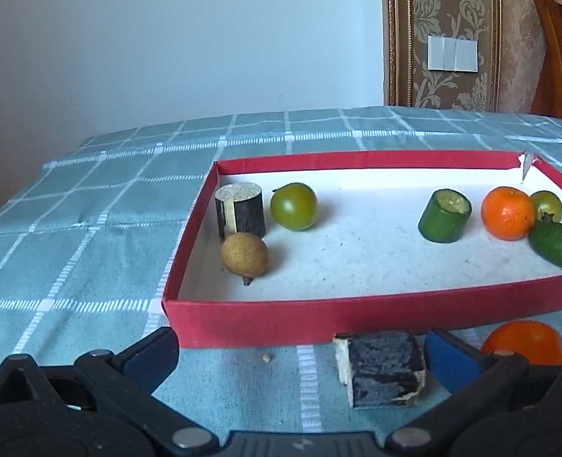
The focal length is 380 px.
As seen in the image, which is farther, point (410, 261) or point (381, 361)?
point (410, 261)

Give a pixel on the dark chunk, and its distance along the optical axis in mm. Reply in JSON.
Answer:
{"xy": [381, 376], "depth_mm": 130}

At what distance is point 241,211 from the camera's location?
248 millimetres

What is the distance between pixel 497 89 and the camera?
0.892 meters

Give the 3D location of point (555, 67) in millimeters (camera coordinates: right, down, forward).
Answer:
(843, -514, 854)

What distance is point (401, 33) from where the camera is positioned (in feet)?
2.435

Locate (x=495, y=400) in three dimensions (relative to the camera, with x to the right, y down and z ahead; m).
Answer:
(0.047, 0.038, 0.067)

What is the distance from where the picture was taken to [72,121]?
0.723m

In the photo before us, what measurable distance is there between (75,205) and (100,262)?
134 mm

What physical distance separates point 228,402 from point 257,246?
9.4 cm

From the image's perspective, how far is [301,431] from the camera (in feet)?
0.457

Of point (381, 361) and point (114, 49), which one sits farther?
point (114, 49)

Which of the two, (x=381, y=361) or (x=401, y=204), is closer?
(x=381, y=361)

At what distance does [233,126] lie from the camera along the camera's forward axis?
1.853 ft

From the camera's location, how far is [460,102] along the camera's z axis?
2.871ft

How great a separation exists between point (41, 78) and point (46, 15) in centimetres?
14.4

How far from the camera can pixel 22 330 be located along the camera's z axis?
0.643 feet

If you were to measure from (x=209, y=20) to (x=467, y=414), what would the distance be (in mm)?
832
